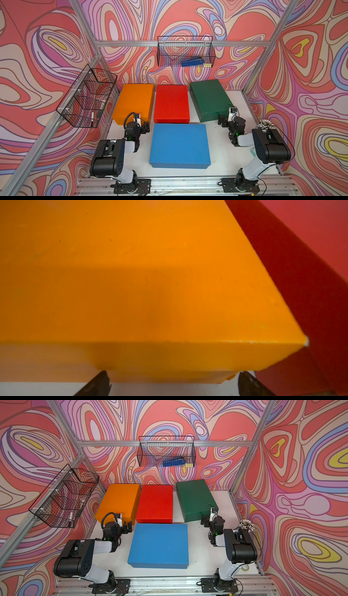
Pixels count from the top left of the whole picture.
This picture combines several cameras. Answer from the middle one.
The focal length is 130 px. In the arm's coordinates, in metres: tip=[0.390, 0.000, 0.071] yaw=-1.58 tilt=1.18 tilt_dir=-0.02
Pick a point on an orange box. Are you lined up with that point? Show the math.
Orange box: at (125, 279)
Where the gripper would land if lowered straight down: (170, 392)
Gap right in the image ≈ -0.028 m
Gap up in the image ≈ 0.037 m
Image right, in the arm's axes = (cos(yaw), sin(yaw)) = (cos(-1.58), sin(-1.58)) = (-0.009, -1.000)
Image up, in the arm's axes = (-sin(yaw), cos(yaw)) = (1.000, -0.009)
Move = gap right × image right + gap up × image up = -0.028 × (-0.009, -1.000) + 0.037 × (1.000, -0.009) = (0.037, 0.028) m
Target = tip + move = (0.390, 0.000) + (0.037, 0.028) = (0.427, 0.028) m
Distance to move = √(0.037² + 0.028²) = 0.046 m
Lined up (within 0.02 m)? 0.046 ≥ 0.02, so no
